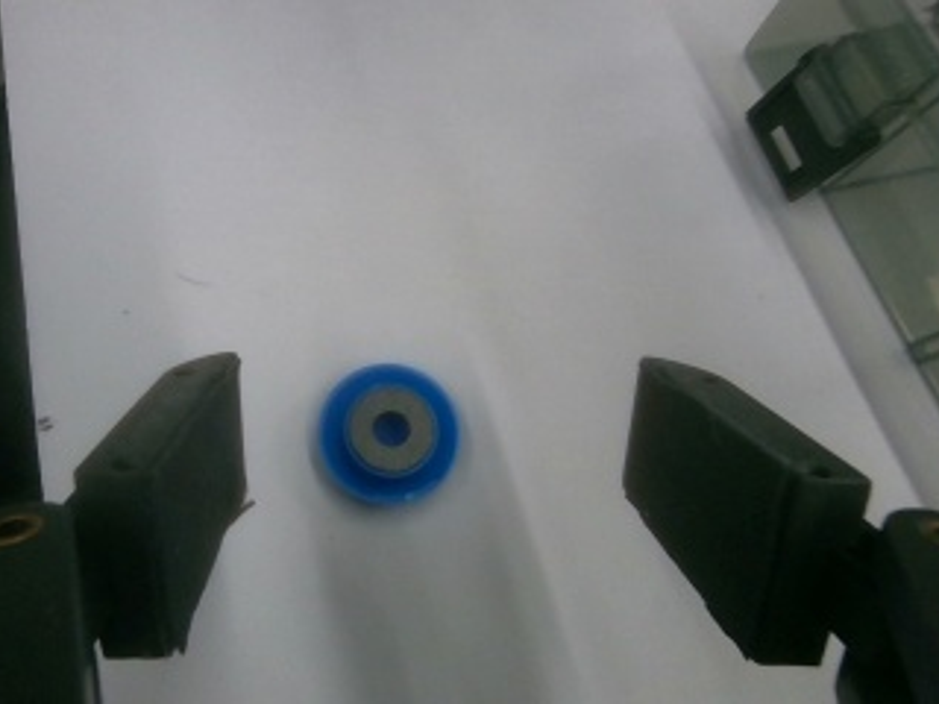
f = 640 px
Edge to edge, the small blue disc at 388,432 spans 1.1 inches.
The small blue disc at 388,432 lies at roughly 5.3 inches from the camera.
